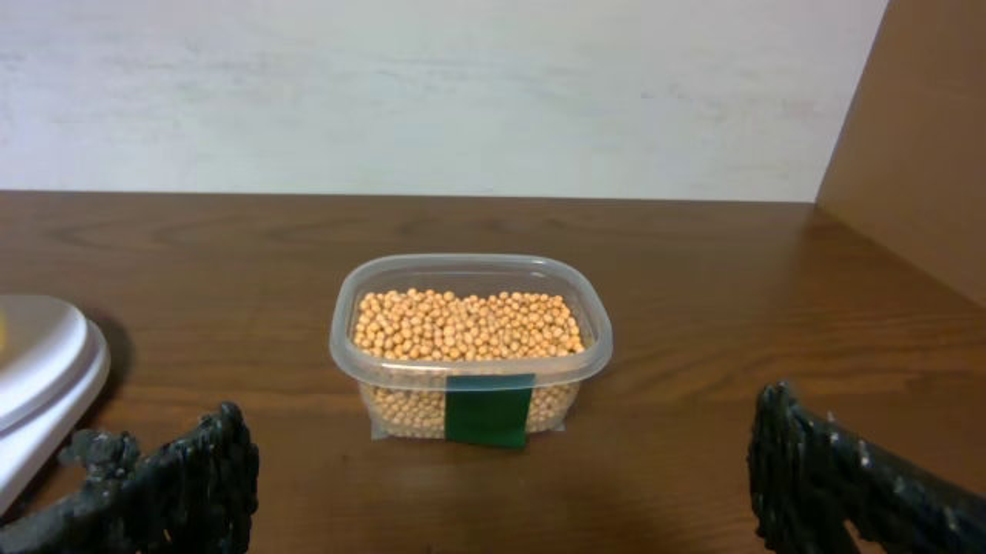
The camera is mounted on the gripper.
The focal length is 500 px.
Query: In the approach direction, what's the distance between the fingertips and the white scale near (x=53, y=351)?
A) 10.4 cm
B) 17.1 cm
C) 28.3 cm
Result: B)
Query: Sideways adjustment for the white scale?
A) left by 25.7 cm
B) right by 25.7 cm
Result: A)
